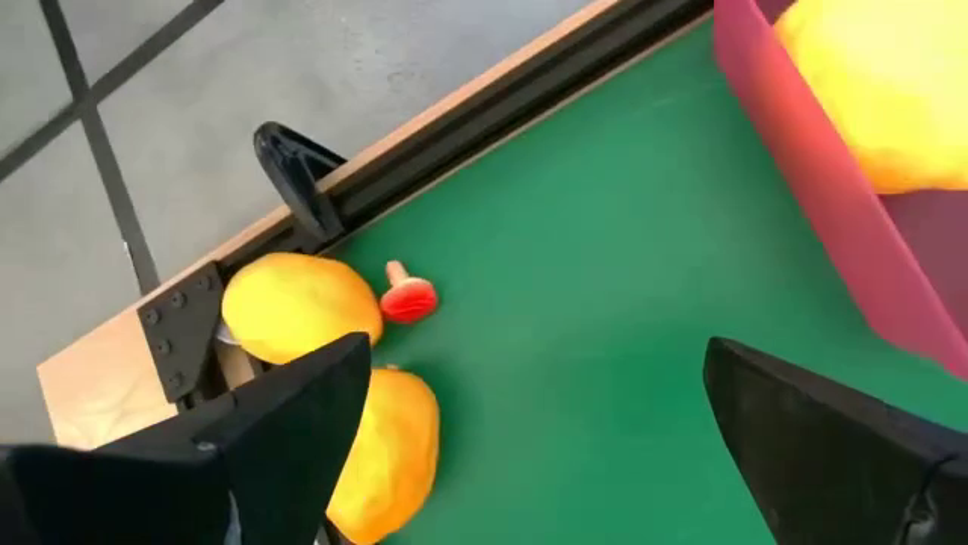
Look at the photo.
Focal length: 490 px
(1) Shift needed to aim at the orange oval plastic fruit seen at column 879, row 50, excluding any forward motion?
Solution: right: 12.5 cm, up: 7.2 cm
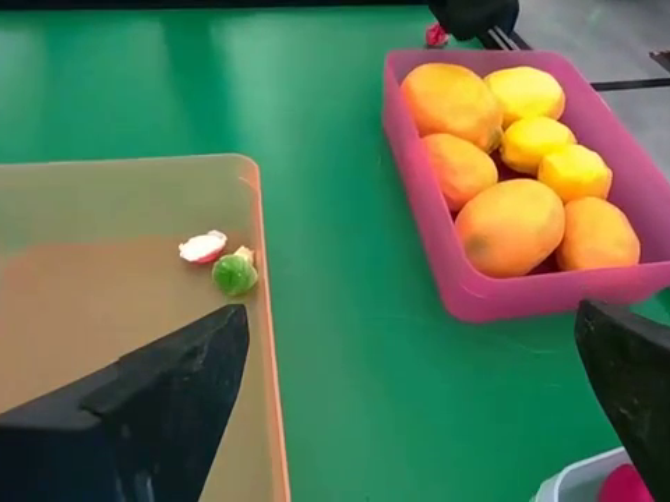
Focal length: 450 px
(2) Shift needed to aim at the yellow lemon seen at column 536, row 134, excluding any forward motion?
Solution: right: 14.2 cm, up: 1.3 cm
